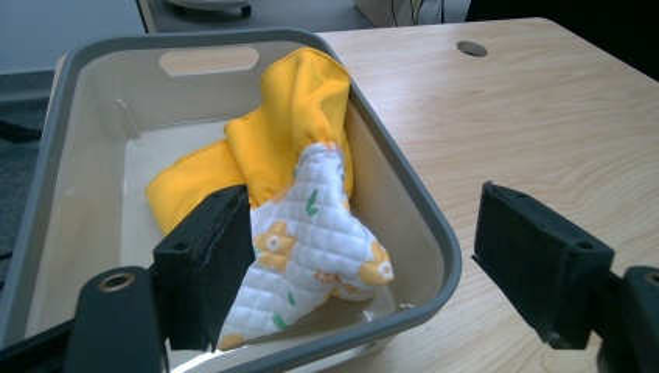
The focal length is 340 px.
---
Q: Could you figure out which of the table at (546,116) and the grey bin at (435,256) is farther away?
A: The table
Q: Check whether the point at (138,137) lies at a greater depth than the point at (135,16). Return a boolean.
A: False
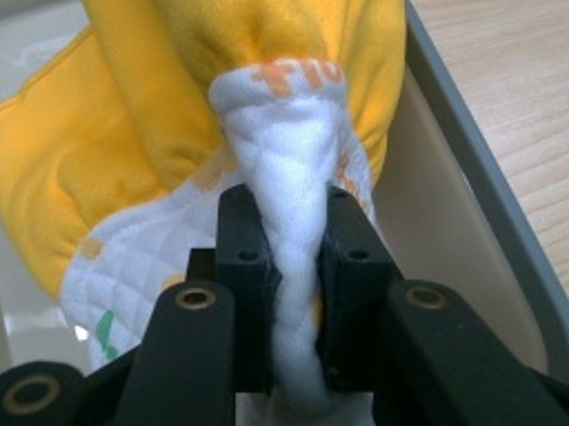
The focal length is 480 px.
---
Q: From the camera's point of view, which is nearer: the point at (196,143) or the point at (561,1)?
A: The point at (196,143)
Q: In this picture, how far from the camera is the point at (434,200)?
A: Approximately 17.6 cm
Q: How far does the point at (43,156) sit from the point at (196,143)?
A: Approximately 7.0 cm
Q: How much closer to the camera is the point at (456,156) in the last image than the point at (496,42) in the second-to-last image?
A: 38.5 cm
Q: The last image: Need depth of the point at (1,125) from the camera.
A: Approximately 16.2 cm
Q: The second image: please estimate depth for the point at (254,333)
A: Approximately 7.8 cm
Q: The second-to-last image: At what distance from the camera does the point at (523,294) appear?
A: Approximately 8.0 cm
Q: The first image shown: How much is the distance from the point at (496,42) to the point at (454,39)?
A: Approximately 7.2 cm
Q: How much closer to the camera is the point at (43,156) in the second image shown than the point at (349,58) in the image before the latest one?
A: 30.2 cm
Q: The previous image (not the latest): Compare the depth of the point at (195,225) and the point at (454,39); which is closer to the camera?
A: The point at (195,225)
